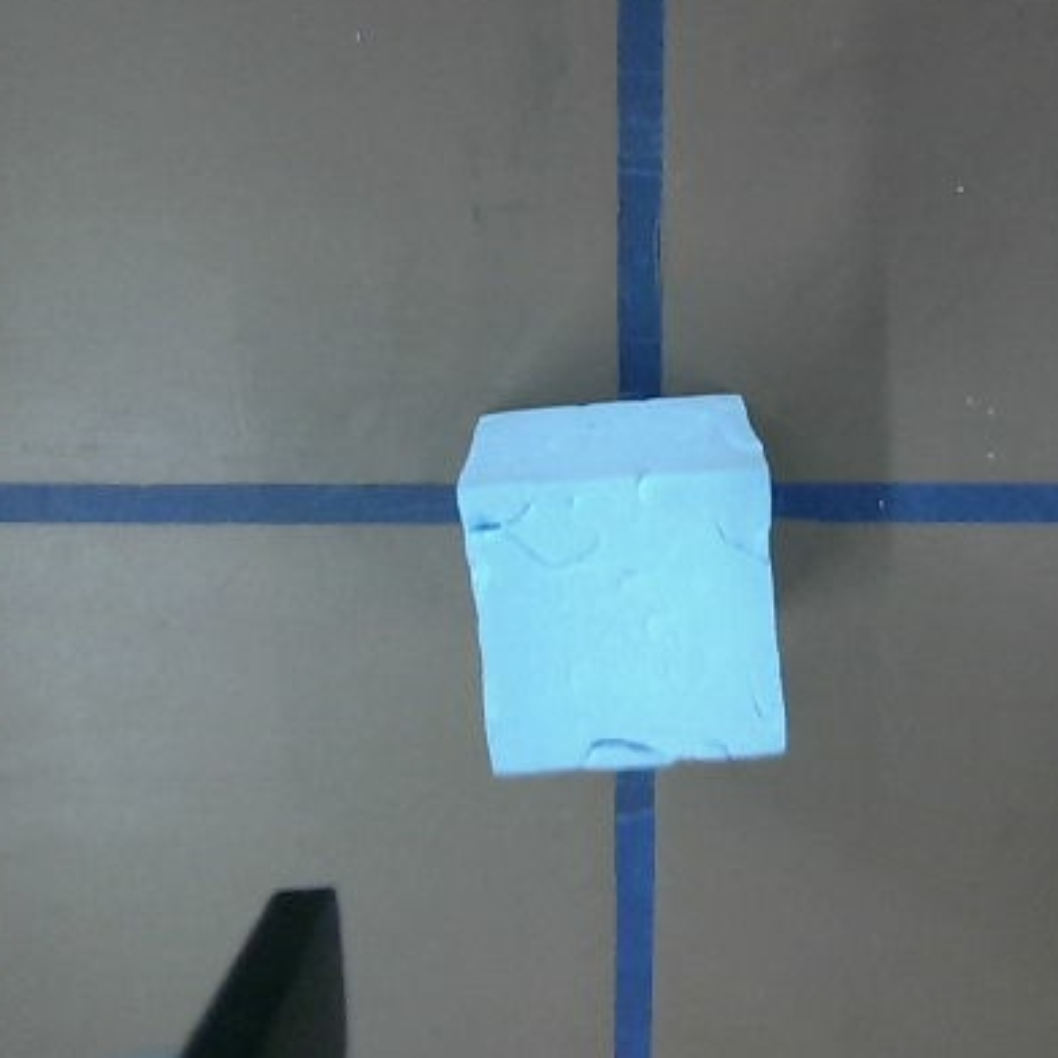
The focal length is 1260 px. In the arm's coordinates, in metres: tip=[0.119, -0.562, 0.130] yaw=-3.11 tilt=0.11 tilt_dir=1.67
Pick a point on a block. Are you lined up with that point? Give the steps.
Block: pixel (612, 518)
Spot straight below the gripper: (680, 657)
Gap right in the image ≈ -0.012 m
Gap up in the image ≈ 0.028 m
Image right, in the arm's axes = (cos(yaw), sin(yaw)) = (cos(-3.11), sin(-3.11)) = (-1.000, -0.032)
Image up, in the arm's axes = (-sin(yaw), cos(yaw)) = (0.032, -1.000)
Move = gap right × image right + gap up × image up = -0.012 × (-1.000, -0.032) + 0.028 × (0.032, -1.000) = (0.013, -0.028) m
Goal = tip + move = (0.119, -0.562) + (0.013, -0.028) = (0.132, -0.590) m
Distance to move = √(0.013² + (-0.028)²) = 0.031 m
Lined up (within 0.02 m)? 0.031 ≥ 0.02, so no
